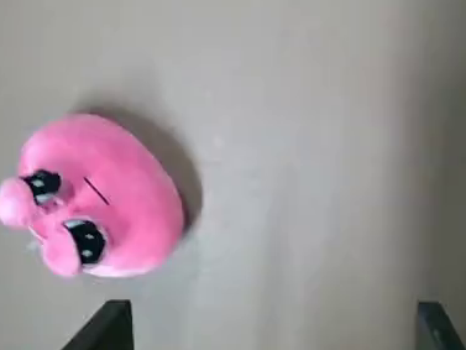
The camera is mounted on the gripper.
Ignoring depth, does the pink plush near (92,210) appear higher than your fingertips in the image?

yes

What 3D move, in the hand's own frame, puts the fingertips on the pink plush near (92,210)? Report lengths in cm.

left by 20.0 / down by 4.4 / forward by 29.9

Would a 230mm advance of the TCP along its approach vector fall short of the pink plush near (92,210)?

yes

